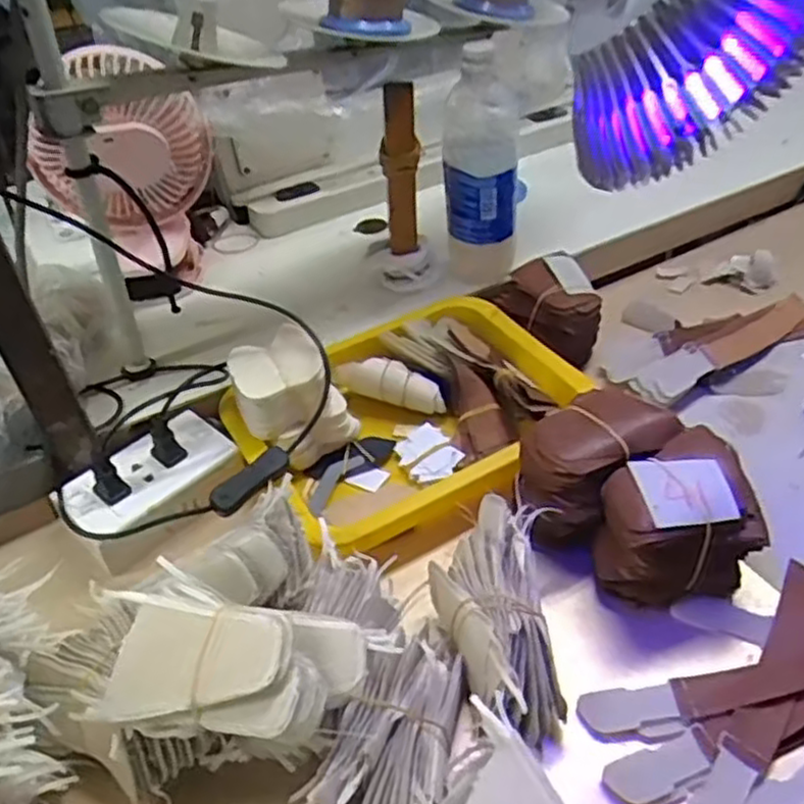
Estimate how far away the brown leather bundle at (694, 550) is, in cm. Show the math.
Edges: (683, 428), (683, 598)
Real size ≈ 10.8 cm
Apparent size = 598 - 428 = 170 px
Focal length ≈ 750 px
Distance = focal length · real size / apparent size = 750 · 10.8 / 170 = 47.6 cm
